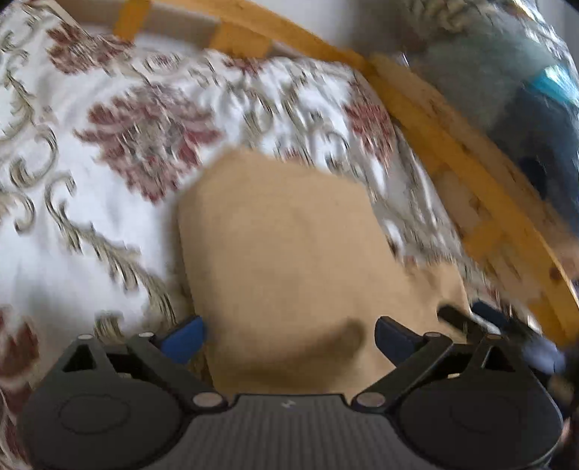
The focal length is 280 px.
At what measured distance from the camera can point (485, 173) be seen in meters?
0.433

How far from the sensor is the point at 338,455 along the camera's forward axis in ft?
0.129

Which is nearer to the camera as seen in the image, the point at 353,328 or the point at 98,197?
the point at 353,328

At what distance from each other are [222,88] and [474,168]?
479 mm

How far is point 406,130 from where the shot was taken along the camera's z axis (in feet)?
1.783

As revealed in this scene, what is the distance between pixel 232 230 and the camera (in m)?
0.165

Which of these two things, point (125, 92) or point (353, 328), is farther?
point (125, 92)

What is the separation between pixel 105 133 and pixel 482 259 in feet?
2.124

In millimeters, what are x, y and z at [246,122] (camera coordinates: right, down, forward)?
(-56, -146, 334)

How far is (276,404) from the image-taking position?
5.6 centimetres

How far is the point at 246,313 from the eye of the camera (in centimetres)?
13.8

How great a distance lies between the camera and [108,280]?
0.154 meters

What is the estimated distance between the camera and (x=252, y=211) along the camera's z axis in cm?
17.5

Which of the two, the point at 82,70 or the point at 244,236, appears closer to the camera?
the point at 244,236

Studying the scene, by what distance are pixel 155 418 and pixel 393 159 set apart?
531 millimetres

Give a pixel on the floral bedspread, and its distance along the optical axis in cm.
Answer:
(80, 216), 16.4 cm

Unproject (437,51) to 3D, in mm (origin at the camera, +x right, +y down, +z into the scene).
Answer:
(303, -385, 419)

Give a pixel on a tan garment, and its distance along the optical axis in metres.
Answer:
(287, 254), 0.164 metres

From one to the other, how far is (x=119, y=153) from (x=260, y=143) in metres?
0.177
